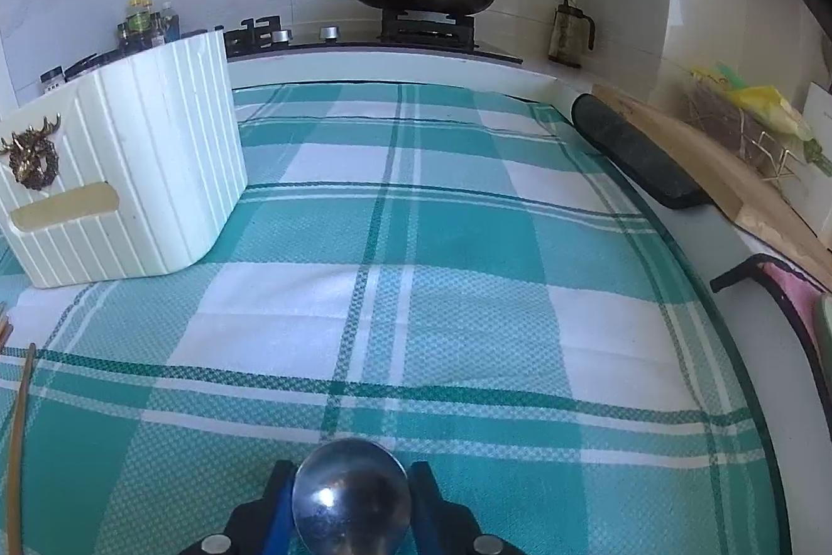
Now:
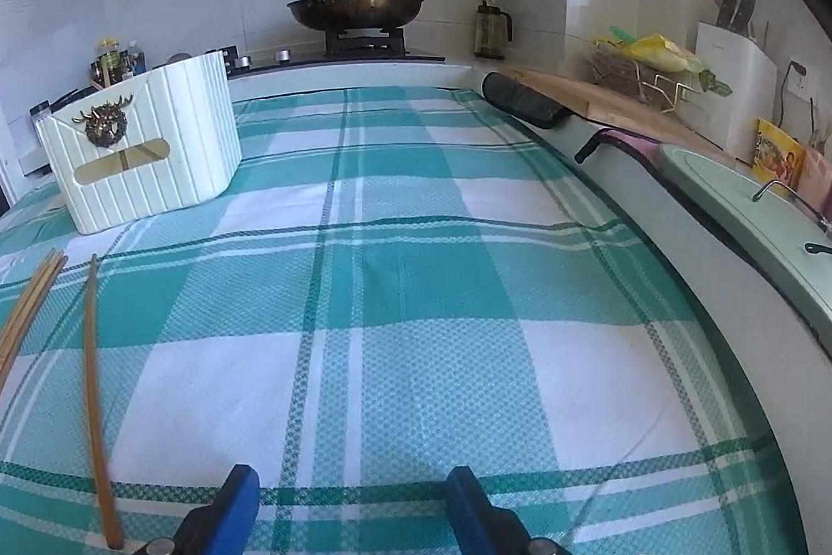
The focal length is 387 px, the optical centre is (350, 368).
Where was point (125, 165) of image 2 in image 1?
[66, 214]
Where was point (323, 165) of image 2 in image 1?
[358, 222]
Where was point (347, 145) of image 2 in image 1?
[395, 183]
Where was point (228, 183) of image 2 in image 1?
[214, 239]
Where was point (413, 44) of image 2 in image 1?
[483, 37]
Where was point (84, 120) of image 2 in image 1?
[6, 152]
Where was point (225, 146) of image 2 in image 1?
[213, 181]
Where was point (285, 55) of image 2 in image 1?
[332, 33]
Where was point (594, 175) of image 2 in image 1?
[726, 310]
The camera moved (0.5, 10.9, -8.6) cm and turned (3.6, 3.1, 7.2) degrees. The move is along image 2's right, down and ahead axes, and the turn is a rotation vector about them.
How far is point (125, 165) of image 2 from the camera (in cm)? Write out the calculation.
Same point in image 1: (66, 214)
Lens distortion: too large to triangulate
Estimated depth ≈ 24.1 cm
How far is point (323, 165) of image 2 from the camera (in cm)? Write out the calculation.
Same point in image 1: (358, 222)
Lens distortion: too large to triangulate
Estimated depth ≈ 31.2 cm
